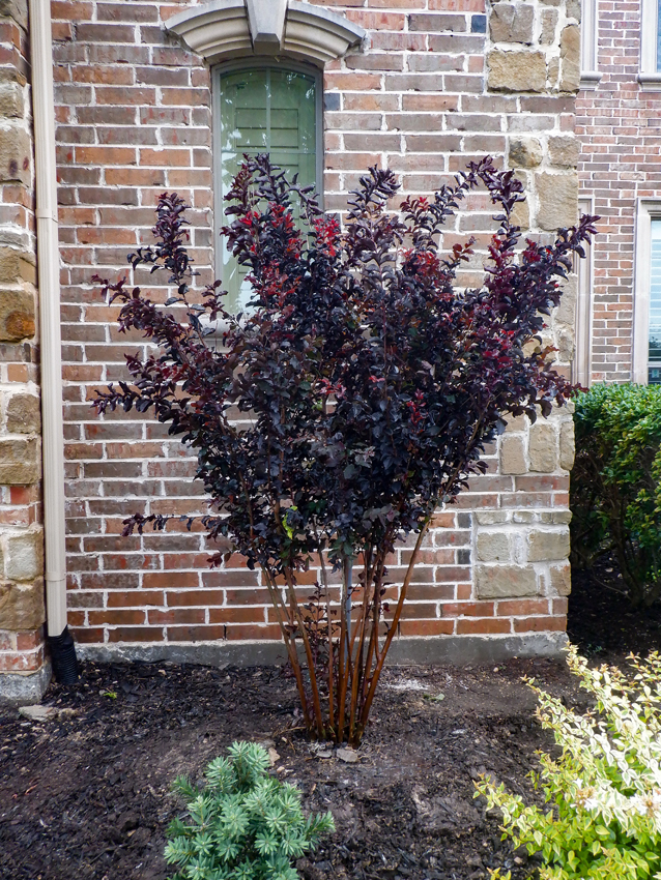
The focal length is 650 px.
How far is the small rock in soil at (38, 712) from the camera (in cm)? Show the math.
Edge pixels: (18, 709), (56, 715)
Real span ≈ 16.4 cm
Span in the image = √((56 − 18)² + (715 − 709)²) = 38 px
Distance = focal length × real span / span in the image = 650 × 16.4 / 38 = 280.5 cm
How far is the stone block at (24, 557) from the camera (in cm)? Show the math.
Edge pixels: (21, 529), (21, 580)
Real span ≈ 21.8 cm
Span in the image = 580 − 529 = 51 px
Distance = focal length × real span / span in the image = 650 × 21.8 / 51 = 277.8 cm
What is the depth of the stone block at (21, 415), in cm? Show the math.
Edge pixels: (23, 393), (23, 433)
Real span ≈ 17.0 cm
Span in the image = 433 − 393 = 40 px
Distance = focal length × real span / span in the image = 650 × 17.0 / 40 = 276.2 cm
